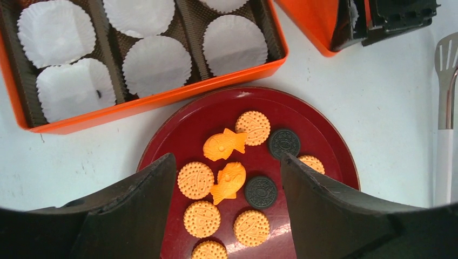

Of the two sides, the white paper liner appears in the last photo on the left.
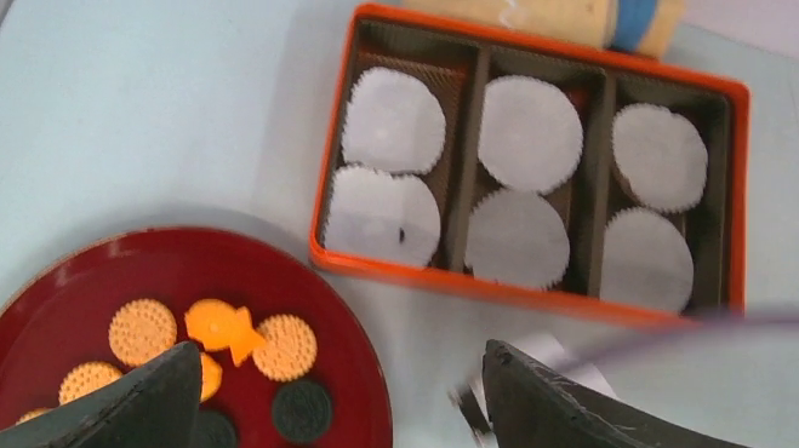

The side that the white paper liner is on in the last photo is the right.
